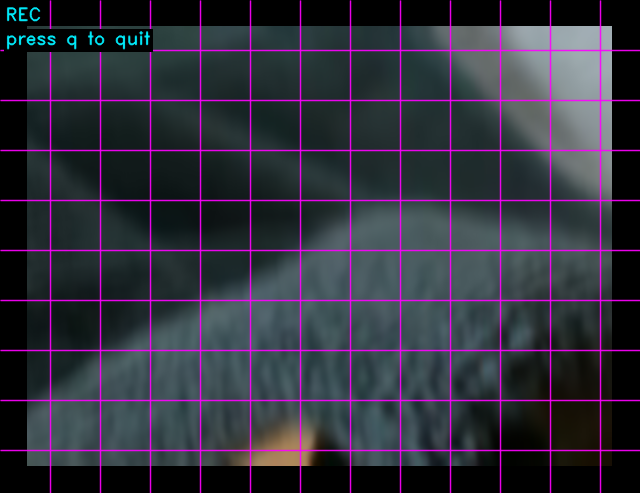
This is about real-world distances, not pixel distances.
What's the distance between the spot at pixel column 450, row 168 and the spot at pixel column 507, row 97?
Approx. 3.1 centimeters
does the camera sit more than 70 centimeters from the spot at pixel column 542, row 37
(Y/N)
N
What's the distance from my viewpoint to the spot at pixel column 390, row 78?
Approx. 42.8 centimeters
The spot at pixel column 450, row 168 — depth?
Approx. 41.0 centimeters
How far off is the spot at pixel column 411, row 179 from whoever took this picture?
Approx. 40.7 centimeters
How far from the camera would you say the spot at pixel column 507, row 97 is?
Approx. 41.6 centimeters
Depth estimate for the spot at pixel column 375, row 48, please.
Approx. 43.4 centimeters
